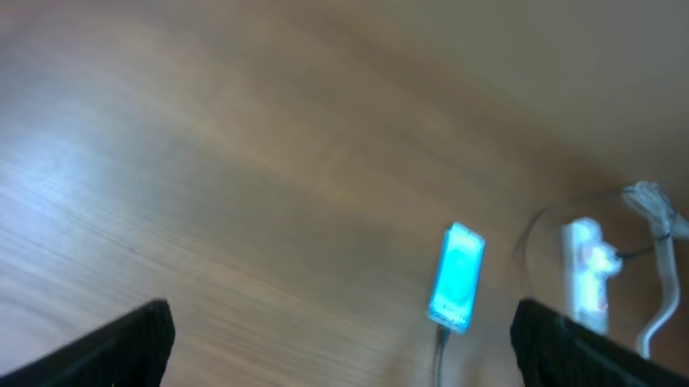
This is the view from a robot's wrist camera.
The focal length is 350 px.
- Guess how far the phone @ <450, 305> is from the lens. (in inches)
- 19.8 in.
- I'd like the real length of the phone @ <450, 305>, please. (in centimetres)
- 15.7 cm.
